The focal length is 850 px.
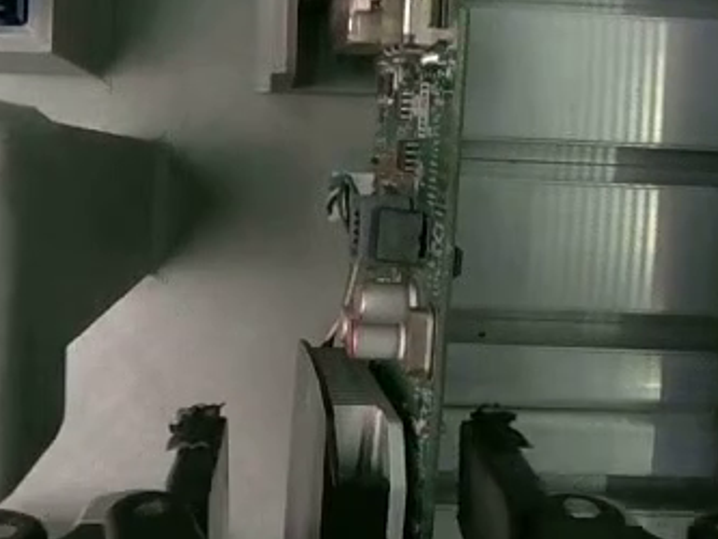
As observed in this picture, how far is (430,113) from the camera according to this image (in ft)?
0.404

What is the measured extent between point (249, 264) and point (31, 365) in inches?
5.32

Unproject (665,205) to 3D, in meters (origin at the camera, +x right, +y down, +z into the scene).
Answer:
(0.072, -0.015, 0.204)

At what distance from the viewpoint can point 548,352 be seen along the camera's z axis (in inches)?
8.18

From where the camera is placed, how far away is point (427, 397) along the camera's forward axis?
12.3cm

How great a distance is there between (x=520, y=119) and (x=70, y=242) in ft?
0.475

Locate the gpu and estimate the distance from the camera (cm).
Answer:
[410, 160], 13.0 cm

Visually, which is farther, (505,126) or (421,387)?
(505,126)

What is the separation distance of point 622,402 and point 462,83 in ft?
0.393

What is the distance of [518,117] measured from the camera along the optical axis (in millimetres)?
199

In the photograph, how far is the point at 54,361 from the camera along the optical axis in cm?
6.6

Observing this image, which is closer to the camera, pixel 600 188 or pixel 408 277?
pixel 408 277

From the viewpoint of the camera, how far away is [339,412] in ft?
0.425

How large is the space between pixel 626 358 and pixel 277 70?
0.369 ft

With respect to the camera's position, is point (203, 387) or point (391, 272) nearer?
point (391, 272)

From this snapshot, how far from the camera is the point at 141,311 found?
194 mm

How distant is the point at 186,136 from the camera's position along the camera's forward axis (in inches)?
7.45

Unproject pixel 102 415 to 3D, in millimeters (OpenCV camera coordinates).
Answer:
(-59, 34, 196)
